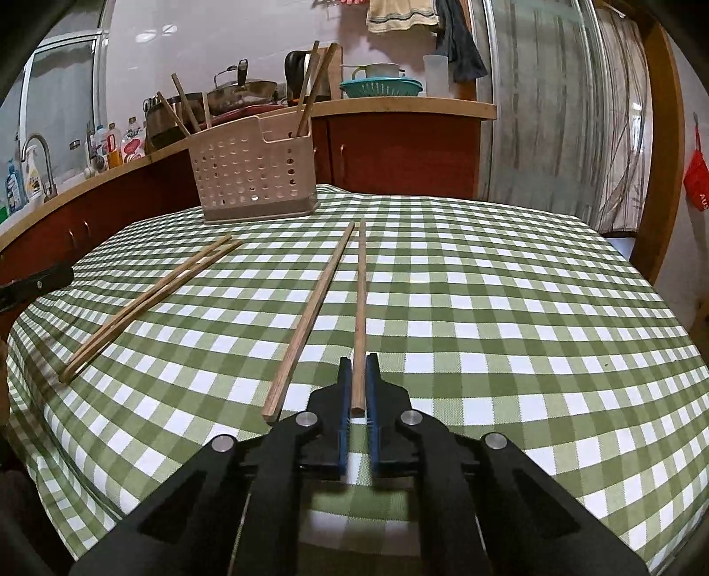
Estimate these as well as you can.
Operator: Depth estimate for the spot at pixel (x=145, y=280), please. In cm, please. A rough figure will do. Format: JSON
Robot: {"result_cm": 24}
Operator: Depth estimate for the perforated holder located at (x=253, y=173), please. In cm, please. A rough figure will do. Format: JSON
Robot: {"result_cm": 31}
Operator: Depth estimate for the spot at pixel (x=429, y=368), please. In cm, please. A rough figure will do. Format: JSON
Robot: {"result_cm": 13}
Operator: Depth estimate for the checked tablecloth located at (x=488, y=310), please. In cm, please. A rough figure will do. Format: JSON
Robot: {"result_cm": 16}
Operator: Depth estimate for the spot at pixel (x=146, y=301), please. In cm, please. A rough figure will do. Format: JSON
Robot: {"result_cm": 19}
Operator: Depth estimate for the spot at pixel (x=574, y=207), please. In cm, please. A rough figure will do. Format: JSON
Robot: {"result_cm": 113}
